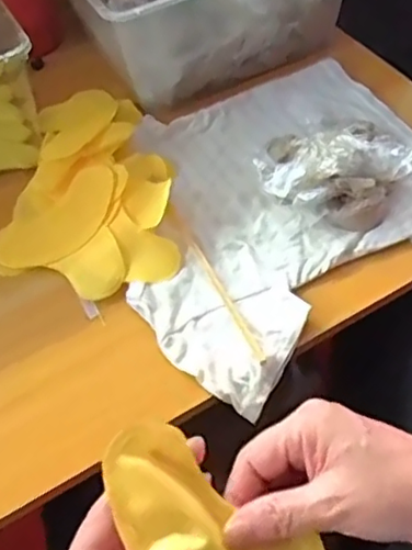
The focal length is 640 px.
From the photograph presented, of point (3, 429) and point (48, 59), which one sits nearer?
point (3, 429)

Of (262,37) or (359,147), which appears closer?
(359,147)

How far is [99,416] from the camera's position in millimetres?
493

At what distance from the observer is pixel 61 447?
48.2 cm

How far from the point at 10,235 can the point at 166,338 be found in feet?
0.63

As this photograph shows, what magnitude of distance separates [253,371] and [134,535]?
192 millimetres

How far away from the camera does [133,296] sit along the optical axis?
53.3 centimetres

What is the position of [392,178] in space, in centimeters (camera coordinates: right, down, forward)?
(16.6, -8.5, 55.5)

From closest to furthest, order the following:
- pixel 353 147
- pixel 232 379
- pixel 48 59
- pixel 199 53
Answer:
pixel 232 379 < pixel 353 147 < pixel 199 53 < pixel 48 59

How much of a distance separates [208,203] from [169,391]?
18.3 cm

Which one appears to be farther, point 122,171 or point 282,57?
point 282,57

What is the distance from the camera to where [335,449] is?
0.33 meters

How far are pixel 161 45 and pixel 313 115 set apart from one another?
177 mm

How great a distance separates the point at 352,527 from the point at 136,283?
27.8cm

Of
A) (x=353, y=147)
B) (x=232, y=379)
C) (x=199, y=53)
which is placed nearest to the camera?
(x=232, y=379)

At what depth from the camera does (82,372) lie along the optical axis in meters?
0.52

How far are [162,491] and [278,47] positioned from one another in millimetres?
524

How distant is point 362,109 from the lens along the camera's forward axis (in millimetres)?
645

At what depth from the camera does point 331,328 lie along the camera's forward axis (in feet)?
1.67

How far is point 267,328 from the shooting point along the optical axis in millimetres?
506

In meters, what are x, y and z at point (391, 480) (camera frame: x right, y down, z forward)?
(0.088, 0.096, 0.314)

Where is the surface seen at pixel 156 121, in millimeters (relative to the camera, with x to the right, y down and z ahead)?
(-52, -161, 659)

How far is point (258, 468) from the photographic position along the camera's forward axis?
344 mm
